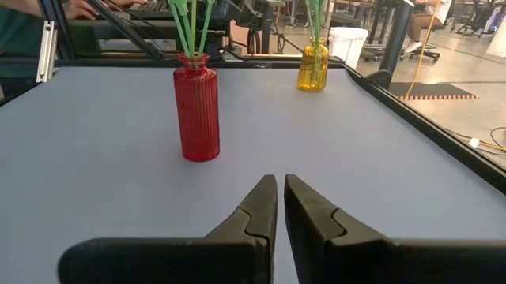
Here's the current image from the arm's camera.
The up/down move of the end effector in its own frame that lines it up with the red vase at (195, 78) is 0.9 inches up.
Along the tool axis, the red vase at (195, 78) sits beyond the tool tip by 7.9 inches.
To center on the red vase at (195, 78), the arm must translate left.
